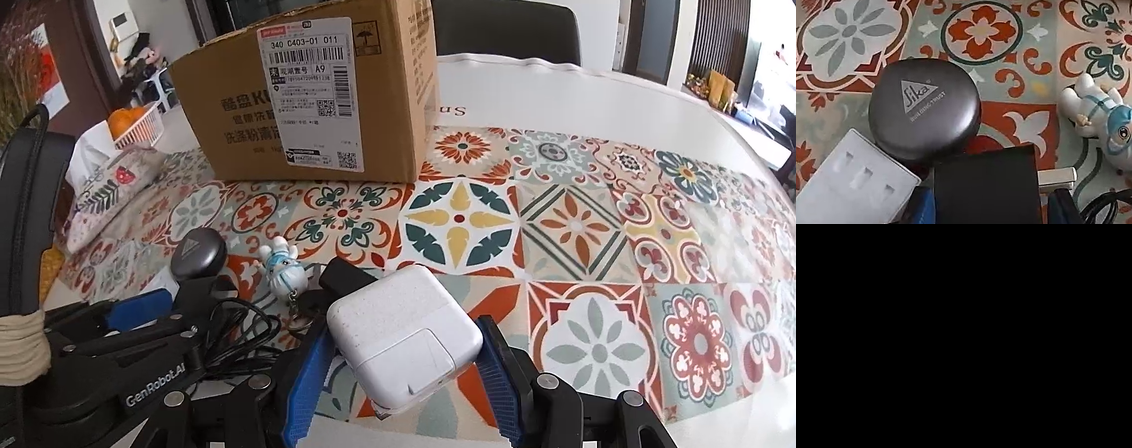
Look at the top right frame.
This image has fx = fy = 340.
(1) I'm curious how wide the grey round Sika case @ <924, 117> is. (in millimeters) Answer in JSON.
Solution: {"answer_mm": 54}
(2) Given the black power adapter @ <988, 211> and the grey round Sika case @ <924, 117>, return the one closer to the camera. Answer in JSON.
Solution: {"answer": "black power adapter"}
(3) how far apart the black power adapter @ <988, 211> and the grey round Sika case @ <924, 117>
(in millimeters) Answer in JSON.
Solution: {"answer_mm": 50}
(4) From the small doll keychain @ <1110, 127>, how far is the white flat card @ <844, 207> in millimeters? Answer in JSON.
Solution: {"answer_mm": 124}
